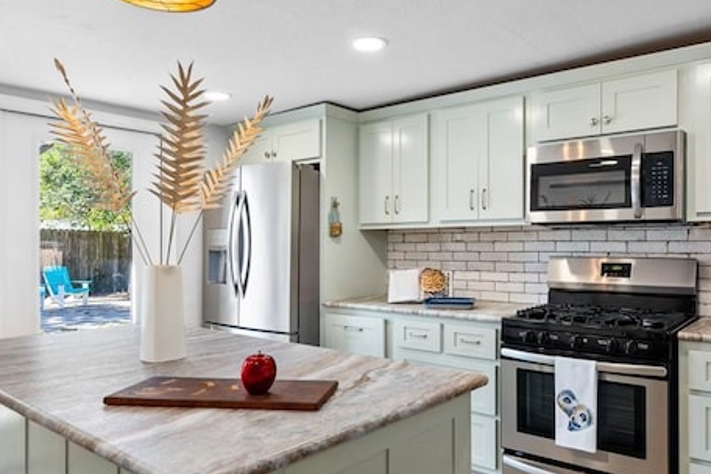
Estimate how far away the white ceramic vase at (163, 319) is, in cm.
178.5
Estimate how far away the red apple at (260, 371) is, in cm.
135.9
